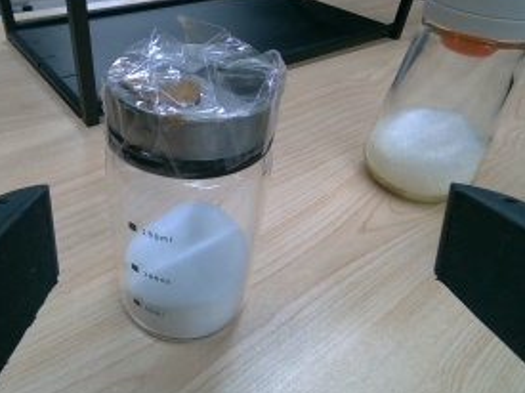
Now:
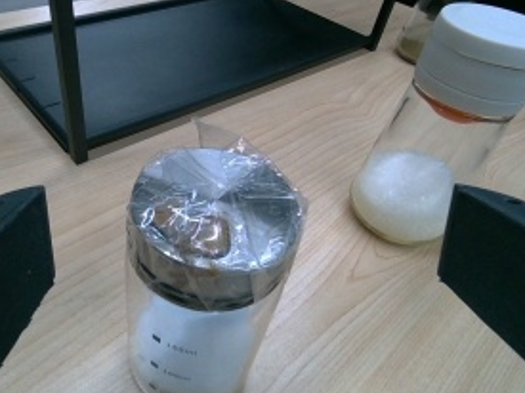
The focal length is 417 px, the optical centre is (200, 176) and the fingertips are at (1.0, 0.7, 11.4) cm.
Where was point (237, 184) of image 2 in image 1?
[216, 62]
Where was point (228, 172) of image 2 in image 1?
[208, 55]
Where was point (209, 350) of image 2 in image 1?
[187, 235]
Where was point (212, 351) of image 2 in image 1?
[191, 237]
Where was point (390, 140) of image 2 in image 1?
[405, 91]
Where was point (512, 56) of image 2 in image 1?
out of view
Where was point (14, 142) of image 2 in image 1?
[30, 108]
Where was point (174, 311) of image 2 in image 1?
[151, 193]
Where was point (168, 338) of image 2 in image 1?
[144, 223]
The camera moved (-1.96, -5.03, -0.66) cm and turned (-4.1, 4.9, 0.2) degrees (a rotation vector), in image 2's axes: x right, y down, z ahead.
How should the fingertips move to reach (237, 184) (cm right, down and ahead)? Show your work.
In image 1: (216, 62)
Lens distortion: small
Corrected for the turn = (216, 62) rotated by (4.1, -4.9, -0.2) degrees = (180, 29)
Parallax in y = 29 - 184 = -155 px
Pixels from centre = 29 - 176 = -147 px
Depth = (focal length * move down - pixels from centre * move ahead) / parallax = (417 * (-5.03) - (-147) * (-0.66)) / (-155) = (-2097.51 - 97.02) / (-155) = -2194.53 / (-155) = 14.2 cm
Right of the camera = (x - centre x) * depth / focal length = (237 - 200) * 14.2 / 417 = 1.3 cm
Down from the camera = (y - centre y) * depth / focal length = (184 - 176) * 14.2 / 417 = 0.3 cm
From the fingertips = (right, down, depth) - fingertips = (1.3, 0.3, 14.2) - (1.0, 0.7, 11.4) = (0.3, -0.4, 2.8) cm
Between the fingers? no
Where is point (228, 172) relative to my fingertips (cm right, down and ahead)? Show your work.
In image 1: (208, 55)
Lens distortion: small
Corrected for the turn = (208, 55) rotated by (4.1, -4.9, -0.2) degrees = (172, 22)
Parallax in y = 22 - 172 = -150 px
Pixels from centre = 22 - 176 = -154 px
Depth = (focal length * move down - pixels from centre * move ahead) / parallax = (417 * (-5.03) - (-154) * (-0.66)) / (-150) = (-2097.51 - 101.64) / (-150) = -2199.15 / (-150) = 14.7 cm
Right of the camera = (x - centre x) * depth / focal length = (228 - 200) * 14.7 / 417 = 1.0 cm
Down from the camera = (y - centre y) * depth / focal length = (172 - 176) * 14.7 / 417 = -0.1 cm
From the fingertips = (right, down, depth) - fingertips = (1.0, -0.1, 14.7) - (1.0, 0.7, 11.4) = (0.0, -0.8, 3.3) cm
Between the fingers? no
